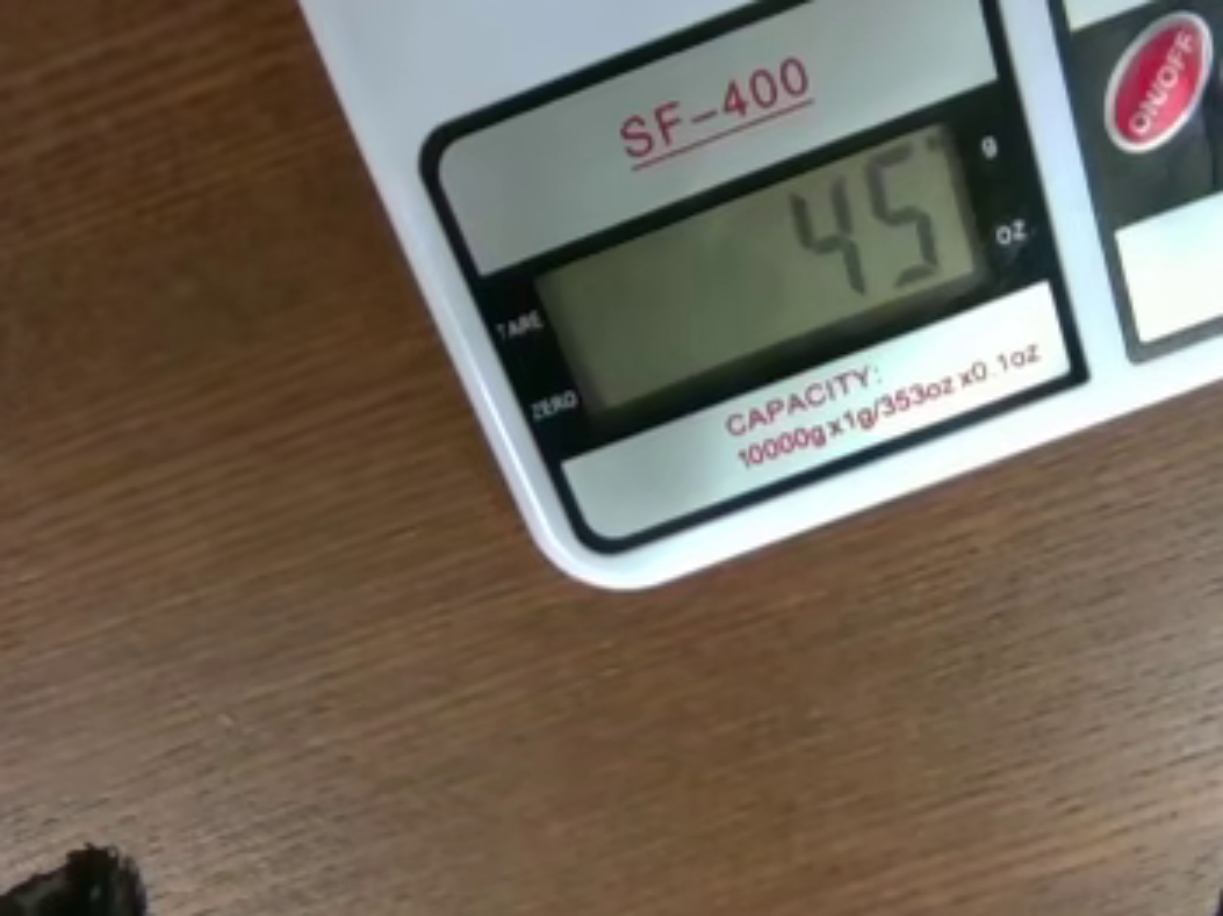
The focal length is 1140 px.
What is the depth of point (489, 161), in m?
0.13
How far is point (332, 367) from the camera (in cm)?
15.8
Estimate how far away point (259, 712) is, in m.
0.17
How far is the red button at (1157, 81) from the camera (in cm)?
14.4
